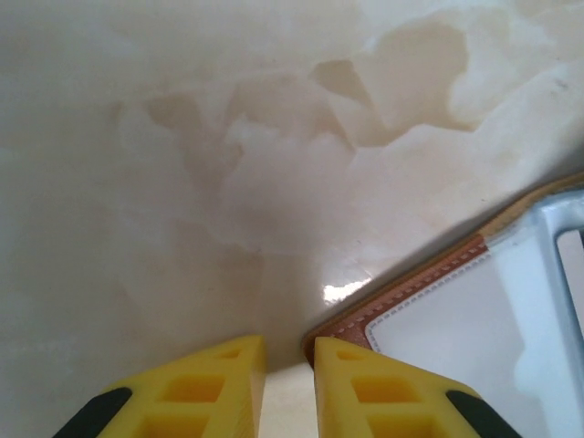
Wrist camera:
1. What is the depth value of point [48, 35]? [centimetres] Number only.
6.3
2. From the camera's point of view, is point [302, 318] or point [109, 61] farther away?
point [302, 318]
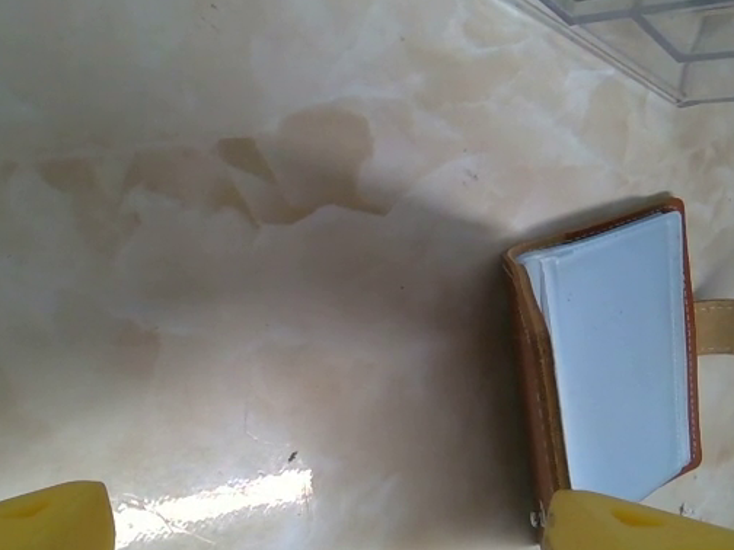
3. What is the depth value of point [230, 243]? [centimetres] Number only.
13.0
4. From the camera's point of view, is point [626, 250] or point [380, 402] farther away?
point [626, 250]
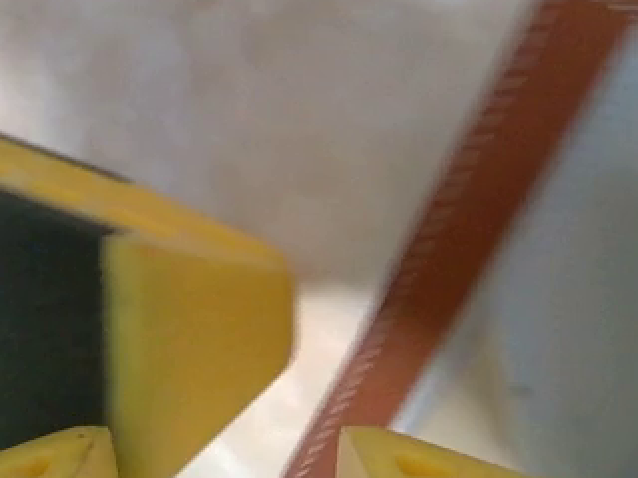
5. What is the depth value of point [401, 397]? [centimetres] Number only.
13.0
6. From the camera's point of view, is point [575, 176] or point [258, 178] farther away?
point [258, 178]
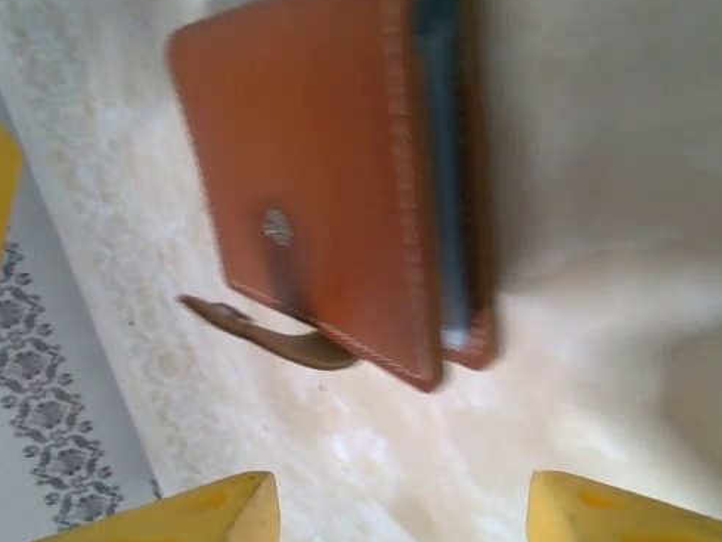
7. What is the depth value of point [378, 291]? [centimetres] Number only.
11.2
8. From the camera's point of view, is point [356, 143] or point [293, 300] farther away?
point [293, 300]
